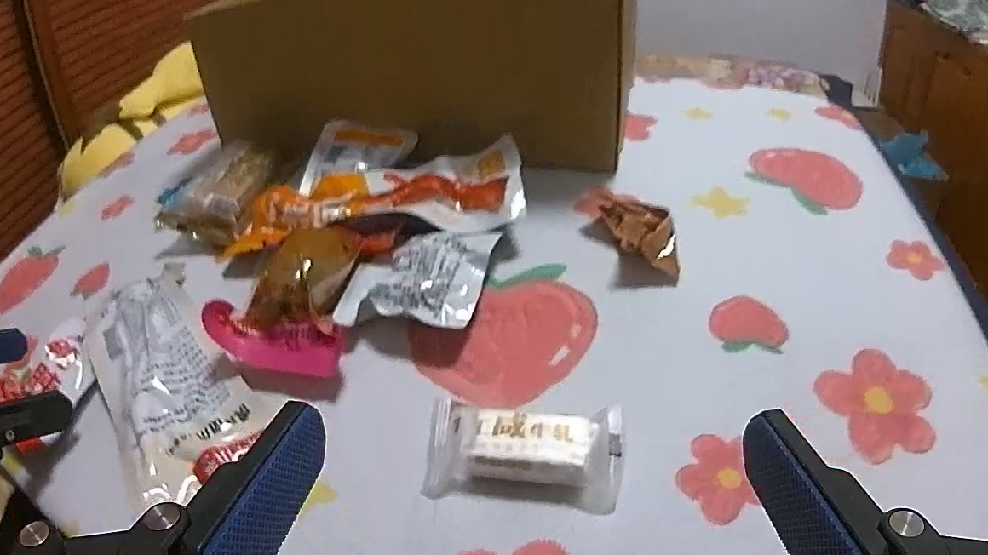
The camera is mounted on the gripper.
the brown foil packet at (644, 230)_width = 2.5cm
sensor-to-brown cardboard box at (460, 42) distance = 26.8cm
